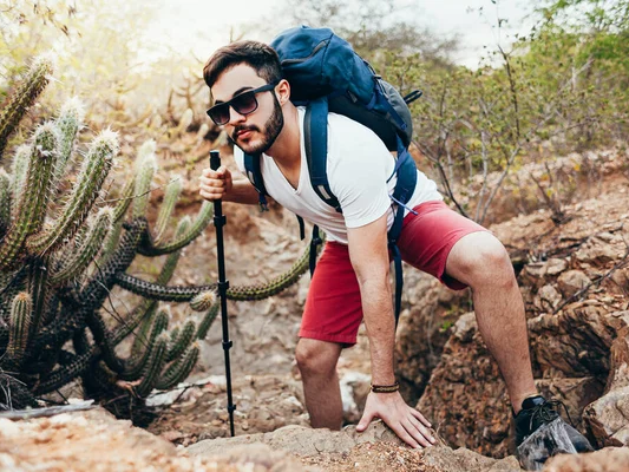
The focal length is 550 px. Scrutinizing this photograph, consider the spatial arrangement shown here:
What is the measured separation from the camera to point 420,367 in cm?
538

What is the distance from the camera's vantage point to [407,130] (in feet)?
10.2

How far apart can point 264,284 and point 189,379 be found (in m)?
1.88

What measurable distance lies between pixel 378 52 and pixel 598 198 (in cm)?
393

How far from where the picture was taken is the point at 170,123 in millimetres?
7426

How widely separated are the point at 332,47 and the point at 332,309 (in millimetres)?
1440

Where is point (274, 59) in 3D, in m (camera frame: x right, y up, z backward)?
(-0.21, 0.90, -2.82)

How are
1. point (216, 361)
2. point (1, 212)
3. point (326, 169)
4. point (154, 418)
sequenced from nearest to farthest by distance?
point (326, 169)
point (1, 212)
point (154, 418)
point (216, 361)

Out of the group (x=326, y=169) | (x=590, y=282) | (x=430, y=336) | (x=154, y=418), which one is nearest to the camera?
(x=326, y=169)

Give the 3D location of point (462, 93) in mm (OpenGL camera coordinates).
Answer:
(1503, 1450, -5639)

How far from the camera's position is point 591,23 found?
17.3 feet

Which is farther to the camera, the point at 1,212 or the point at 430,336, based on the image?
the point at 430,336

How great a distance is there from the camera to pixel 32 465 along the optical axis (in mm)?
1316

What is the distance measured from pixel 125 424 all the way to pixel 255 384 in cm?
362

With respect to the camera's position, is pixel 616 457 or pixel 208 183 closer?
pixel 616 457

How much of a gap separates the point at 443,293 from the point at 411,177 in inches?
101

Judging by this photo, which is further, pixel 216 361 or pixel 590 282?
pixel 216 361

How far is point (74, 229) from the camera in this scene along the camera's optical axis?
9.58 ft

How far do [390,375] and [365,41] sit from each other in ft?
21.1

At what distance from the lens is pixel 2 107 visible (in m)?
2.89

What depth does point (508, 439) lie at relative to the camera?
3.84 metres

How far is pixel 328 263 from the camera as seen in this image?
10.9 feet

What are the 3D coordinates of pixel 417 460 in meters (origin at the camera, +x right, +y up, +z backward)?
(0.44, -0.96, -2.37)
